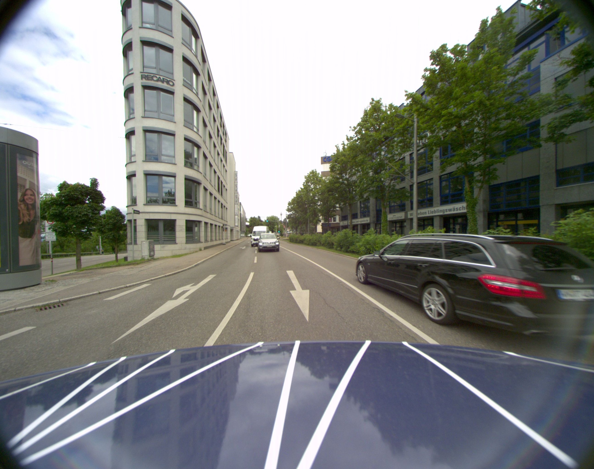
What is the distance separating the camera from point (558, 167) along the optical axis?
11.7m

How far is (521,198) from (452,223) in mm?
7228

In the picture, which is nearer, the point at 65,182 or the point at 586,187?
the point at 586,187

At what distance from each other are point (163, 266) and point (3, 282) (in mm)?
5140

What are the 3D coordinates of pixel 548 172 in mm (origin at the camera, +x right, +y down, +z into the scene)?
(14397, -3684, 11973)

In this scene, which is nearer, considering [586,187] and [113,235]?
[586,187]

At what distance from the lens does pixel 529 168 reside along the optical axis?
13233 mm

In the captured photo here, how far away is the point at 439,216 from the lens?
63.1ft

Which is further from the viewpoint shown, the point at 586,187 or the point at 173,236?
the point at 173,236

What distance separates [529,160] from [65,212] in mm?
29695

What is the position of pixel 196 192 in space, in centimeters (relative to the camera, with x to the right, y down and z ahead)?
(-948, -411, 1949)

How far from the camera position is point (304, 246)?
26616mm

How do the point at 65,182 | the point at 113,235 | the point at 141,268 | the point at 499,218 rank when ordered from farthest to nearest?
the point at 113,235 → the point at 499,218 → the point at 65,182 → the point at 141,268

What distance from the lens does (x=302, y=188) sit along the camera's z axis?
50.0 meters

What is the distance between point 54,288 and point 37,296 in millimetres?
1056

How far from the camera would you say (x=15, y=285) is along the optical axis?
20.5 ft

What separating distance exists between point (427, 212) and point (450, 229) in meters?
3.24

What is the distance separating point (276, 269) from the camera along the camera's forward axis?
382 inches

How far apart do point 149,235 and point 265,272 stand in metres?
13.0

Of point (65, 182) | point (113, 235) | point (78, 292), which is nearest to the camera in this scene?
point (78, 292)

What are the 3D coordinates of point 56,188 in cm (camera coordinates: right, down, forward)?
(-1567, -313, 1352)

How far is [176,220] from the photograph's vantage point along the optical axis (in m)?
17.0

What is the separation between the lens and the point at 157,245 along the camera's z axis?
1633cm
